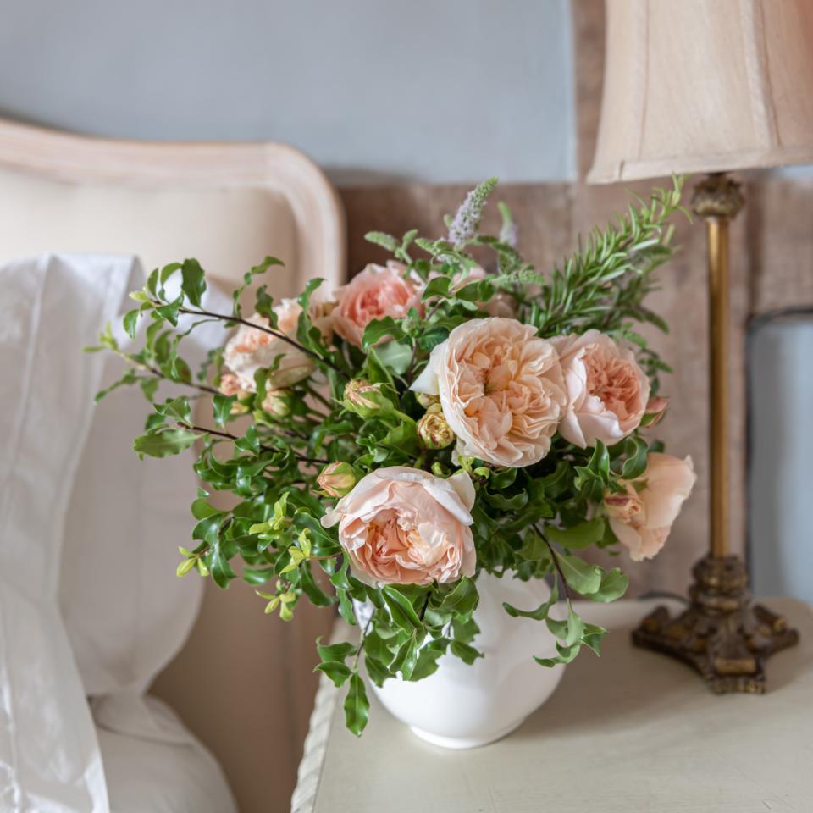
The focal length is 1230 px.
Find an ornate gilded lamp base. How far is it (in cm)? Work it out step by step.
Pixel: (719, 628)
Endpoints: (656, 608), (771, 654)
Size in pixels = √((771 − 656)² + (654 − 608)²) = 124 px
Physical size ≈ 9.0 cm
Depth = focal length × physical size ÷ size in pixels = 1230 × 9.0 ÷ 124 = 89.3 cm
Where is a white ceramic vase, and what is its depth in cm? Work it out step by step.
Pixel: (487, 679)
Endpoints: (421, 737), (550, 591)
Size in pixels = √((550 − 421)² + (737 − 591)²) = 195 px
Physical size ≈ 12.0 cm
Depth = focal length × physical size ÷ size in pixels = 1230 × 12.0 ÷ 195 = 75.7 cm
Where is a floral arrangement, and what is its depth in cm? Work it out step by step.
Pixel: (426, 434)
Endpoints: (142, 455), (663, 400)
Size in pixels = √((663 − 142)² + (455 − 400)²) = 524 px
Physical size ≈ 30.2 cm
Depth = focal length × physical size ÷ size in pixels = 1230 × 30.2 ÷ 524 = 70.9 cm
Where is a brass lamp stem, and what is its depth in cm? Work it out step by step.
Pixel: (717, 575)
Endpoints: (717, 173), (721, 689)
Size in pixels = √((721 − 717)² + (689 − 173)²) = 516 px
Physical size ≈ 37.5 cm
Depth = focal length × physical size ÷ size in pixels = 1230 × 37.5 ÷ 516 = 89.4 cm
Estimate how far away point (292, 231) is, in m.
1.02
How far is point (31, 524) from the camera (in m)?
0.83
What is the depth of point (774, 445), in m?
1.10
